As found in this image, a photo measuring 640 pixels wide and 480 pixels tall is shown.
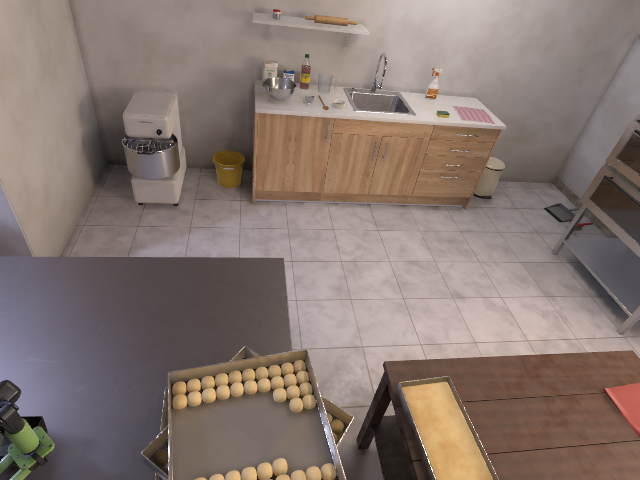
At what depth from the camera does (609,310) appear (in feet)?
10.463

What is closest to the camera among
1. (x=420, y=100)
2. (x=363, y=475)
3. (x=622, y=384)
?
(x=622, y=384)

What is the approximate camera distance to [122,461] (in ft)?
3.878

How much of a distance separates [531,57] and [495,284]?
214.0 cm

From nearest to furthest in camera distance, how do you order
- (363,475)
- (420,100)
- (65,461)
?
(65,461) < (363,475) < (420,100)

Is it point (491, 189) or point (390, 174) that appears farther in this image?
point (491, 189)

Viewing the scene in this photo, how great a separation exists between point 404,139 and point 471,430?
2.480 meters

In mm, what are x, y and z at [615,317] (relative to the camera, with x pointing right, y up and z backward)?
(2289, -600, -3137)

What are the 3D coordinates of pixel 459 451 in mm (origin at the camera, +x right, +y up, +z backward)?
(491, -745, -1426)

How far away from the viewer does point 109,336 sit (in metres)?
1.489

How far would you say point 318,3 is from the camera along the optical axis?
3.193 m

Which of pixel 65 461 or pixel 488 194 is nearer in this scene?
pixel 65 461

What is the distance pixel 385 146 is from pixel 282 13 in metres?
1.335

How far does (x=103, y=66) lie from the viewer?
10.787ft

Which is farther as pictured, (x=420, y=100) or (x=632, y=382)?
(x=420, y=100)

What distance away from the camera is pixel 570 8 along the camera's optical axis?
3466mm

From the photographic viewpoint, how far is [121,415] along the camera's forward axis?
128.1 cm

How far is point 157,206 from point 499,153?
11.447ft

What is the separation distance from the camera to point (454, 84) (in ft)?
12.384

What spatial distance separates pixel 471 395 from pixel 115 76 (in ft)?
11.438

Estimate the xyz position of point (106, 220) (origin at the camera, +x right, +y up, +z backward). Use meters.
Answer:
(-1.708, 0.156, -3.241)

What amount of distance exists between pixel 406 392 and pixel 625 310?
2346mm

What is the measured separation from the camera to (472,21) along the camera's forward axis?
343.1 centimetres
